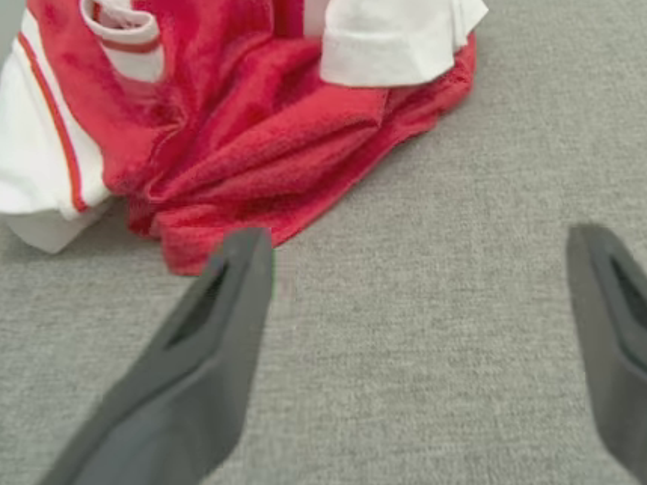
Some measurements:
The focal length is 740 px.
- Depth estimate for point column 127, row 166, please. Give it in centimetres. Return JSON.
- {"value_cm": 22.5}
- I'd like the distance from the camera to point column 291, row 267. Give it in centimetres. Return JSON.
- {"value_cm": 23.2}
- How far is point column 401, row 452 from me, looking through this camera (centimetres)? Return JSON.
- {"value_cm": 18.5}
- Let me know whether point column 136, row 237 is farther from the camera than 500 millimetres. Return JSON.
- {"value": false}
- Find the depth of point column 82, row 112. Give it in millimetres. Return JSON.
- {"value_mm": 236}
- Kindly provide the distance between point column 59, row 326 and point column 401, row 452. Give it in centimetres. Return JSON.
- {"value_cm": 11.1}
